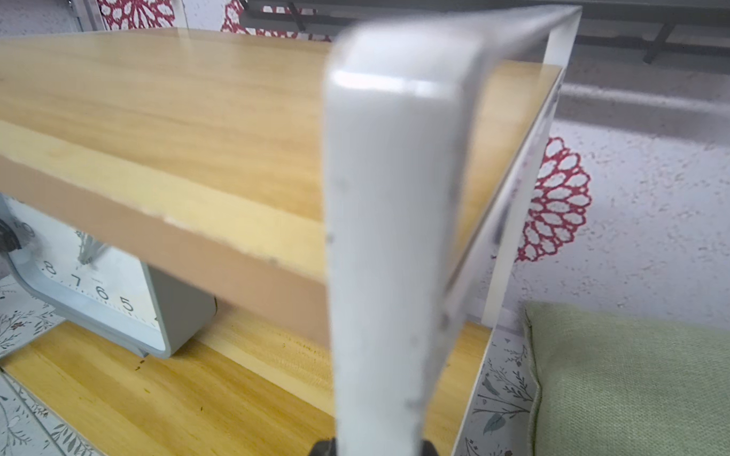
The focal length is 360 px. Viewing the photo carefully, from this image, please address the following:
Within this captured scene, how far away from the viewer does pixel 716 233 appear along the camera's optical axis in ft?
1.224

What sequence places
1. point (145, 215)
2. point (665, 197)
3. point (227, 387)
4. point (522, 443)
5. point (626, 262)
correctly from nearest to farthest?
1. point (145, 215)
2. point (227, 387)
3. point (522, 443)
4. point (665, 197)
5. point (626, 262)

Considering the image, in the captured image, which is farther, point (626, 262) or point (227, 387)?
point (626, 262)

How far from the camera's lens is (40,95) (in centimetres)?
12.4

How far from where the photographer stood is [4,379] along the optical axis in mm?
241

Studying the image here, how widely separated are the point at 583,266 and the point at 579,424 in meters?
0.233

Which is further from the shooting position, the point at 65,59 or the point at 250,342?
the point at 250,342

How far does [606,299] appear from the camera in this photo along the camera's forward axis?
452 mm

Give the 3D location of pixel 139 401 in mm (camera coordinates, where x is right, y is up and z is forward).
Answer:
(-141, -102, 220)

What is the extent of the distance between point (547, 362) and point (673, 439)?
0.129 meters

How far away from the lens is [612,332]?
0.339 metres

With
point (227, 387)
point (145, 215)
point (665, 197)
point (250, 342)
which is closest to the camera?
point (145, 215)

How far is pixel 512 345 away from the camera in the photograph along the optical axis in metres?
0.470

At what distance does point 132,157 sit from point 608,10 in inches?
11.32

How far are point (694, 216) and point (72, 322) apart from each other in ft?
1.935

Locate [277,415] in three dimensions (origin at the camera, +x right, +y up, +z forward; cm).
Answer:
(-5.3, -10.7, 21.1)

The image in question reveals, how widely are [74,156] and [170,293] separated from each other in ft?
0.456

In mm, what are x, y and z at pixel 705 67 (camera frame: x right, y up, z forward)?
(234, 102, 250)

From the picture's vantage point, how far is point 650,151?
14.77 inches

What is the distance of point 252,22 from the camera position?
16.28 inches

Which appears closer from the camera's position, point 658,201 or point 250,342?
point 250,342

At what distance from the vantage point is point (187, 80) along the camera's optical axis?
0.141 m

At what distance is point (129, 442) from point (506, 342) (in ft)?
1.411
